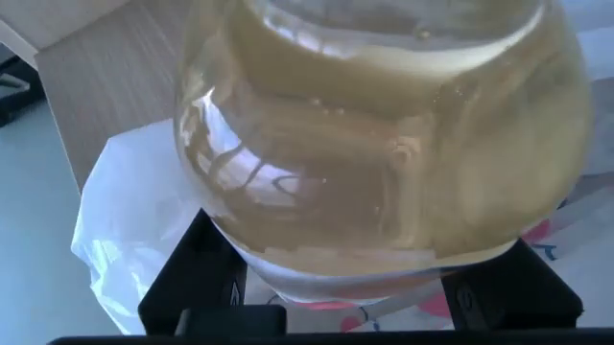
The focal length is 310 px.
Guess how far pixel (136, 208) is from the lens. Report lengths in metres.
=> about 0.140 meters
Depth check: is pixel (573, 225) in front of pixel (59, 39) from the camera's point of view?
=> yes
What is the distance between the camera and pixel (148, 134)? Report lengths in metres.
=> about 0.148 meters
